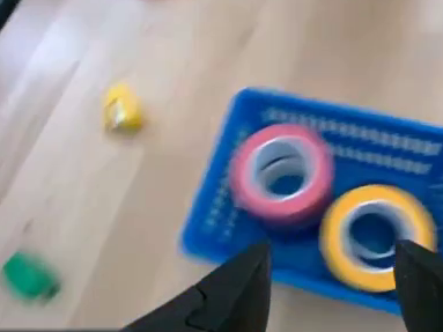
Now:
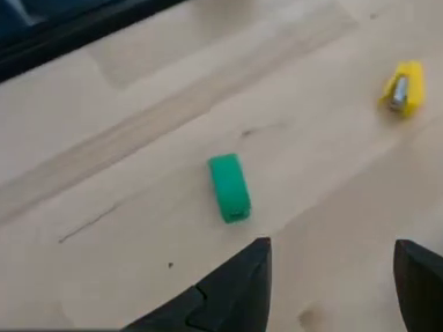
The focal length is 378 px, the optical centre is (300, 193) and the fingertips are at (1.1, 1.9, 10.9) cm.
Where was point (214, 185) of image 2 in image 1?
[15, 284]
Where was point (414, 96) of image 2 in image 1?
[129, 110]
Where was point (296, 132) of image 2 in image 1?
[64, 197]
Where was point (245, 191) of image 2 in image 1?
[46, 274]
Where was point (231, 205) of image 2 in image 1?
[39, 291]
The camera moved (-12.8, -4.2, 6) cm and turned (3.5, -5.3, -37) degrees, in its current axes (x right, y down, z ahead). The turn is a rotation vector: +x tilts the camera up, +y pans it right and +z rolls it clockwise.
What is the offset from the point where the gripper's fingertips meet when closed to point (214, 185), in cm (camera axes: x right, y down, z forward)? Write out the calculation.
Match in image 1: (15, 284)
Lens distortion: small
With the camera's turn undone = (15, 284) rotated by (-3.5, 5.3, 37) degrees = (60, 132)
Parallax in x = 60 - 214 = -154 px
Pixels from centre = 60 - 300 = -240 px
Depth = (focal length * move right - pixels from centre * move ahead) / parallax = (378 * (-12.8) - (-240) * 6) / (-154) = (-4838.4 - (-1440)) / (-154) = -3398.4 / (-154) = 22.1 cm
Right of the camera = (x - centre x) * depth / focal length = (214 - 300) * 22.1 / 378 = -5.0 cm
Down from the camera = (y - centre y) * depth / focal length = (185 - 193) * 22.1 / 378 = -0.5 cm
From the fingertips = (right, down, depth) - fingertips = (-5.0, -0.5, 22.1) - (1.1, 1.9, 10.9) = (-6.1, -2.4, 11.2) cm
Would the fingertips close on that exact spot? no
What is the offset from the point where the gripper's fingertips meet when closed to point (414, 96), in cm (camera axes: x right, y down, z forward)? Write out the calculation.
Match in image 1: (129, 110)
Lens distortion: small
With the camera's turn undone = (129, 110) rotated by (-3.5, 5.3, 37) degrees = (242, 63)
Parallax in x = 242 - 414 = -172 px
Pixels from centre = 242 - 300 = -58 px
Depth = (focal length * move right - pixels from centre * move ahead) / parallax = (378 * (-12.8) - (-58) * 6) / (-172) = (-4838.4 - (-348)) / (-172) = -4490.4 / (-172) = 26.1 cm
Right of the camera = (x - centre x) * depth / focal length = (414 - 300) * 26.1 / 378 = 7.9 cm
Down from the camera = (y - centre y) * depth / focal length = (96 - 193) * 26.1 / 378 = -6.7 cm
From the fingertips = (right, down, depth) - fingertips = (7.9, -6.7, 26.1) - (1.1, 1.9, 10.9) = (6.8, -8.6, 15.2) cm
Would the fingertips close on that exact spot? no
